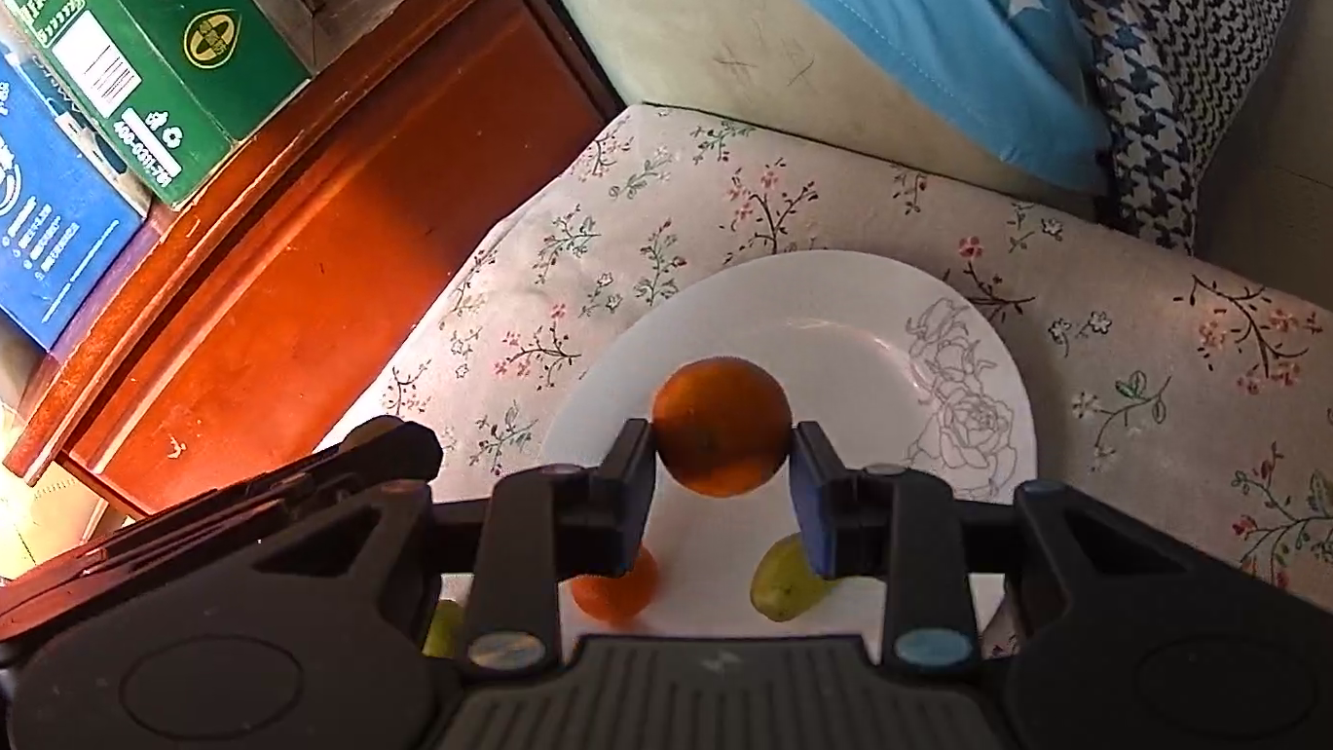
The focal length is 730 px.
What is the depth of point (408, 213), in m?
0.427
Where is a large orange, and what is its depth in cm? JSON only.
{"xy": [720, 419], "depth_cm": 13.6}
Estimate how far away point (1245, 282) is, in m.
0.210
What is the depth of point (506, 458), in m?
0.335
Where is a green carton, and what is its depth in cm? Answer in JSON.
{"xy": [168, 80], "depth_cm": 29.1}
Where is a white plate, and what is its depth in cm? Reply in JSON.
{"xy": [876, 353], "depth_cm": 26.9}
